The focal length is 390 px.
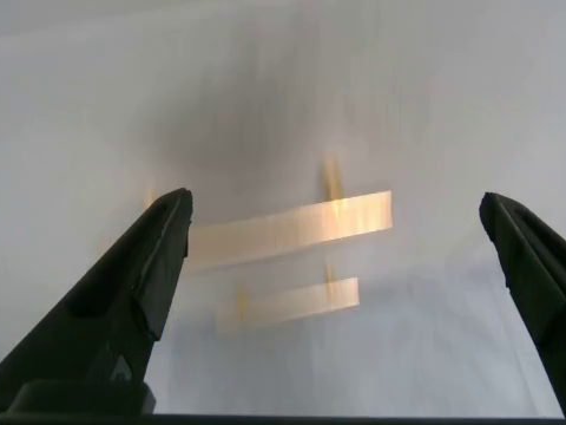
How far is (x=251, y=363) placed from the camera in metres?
0.588

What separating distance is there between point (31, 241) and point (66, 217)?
0.039 metres

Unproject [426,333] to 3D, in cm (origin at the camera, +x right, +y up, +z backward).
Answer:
(21.7, -18.3, -56.3)

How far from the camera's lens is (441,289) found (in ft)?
1.901

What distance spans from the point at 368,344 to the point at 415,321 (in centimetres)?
8.0

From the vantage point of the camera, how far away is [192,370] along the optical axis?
58.6 cm

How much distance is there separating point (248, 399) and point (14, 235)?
0.434 metres

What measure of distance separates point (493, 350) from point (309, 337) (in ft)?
0.894

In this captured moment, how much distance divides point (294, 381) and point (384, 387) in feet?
0.436

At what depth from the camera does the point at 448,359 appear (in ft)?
1.785

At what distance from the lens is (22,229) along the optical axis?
23.3 cm

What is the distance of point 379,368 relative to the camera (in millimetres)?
555

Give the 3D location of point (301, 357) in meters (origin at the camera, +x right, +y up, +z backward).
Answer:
(0.029, -0.219, -0.579)

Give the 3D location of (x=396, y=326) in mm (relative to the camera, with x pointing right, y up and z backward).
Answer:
(175, -174, -574)

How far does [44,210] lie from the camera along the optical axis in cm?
21.7

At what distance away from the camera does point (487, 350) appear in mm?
541

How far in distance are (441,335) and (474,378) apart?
71mm

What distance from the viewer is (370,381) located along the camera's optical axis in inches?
21.66
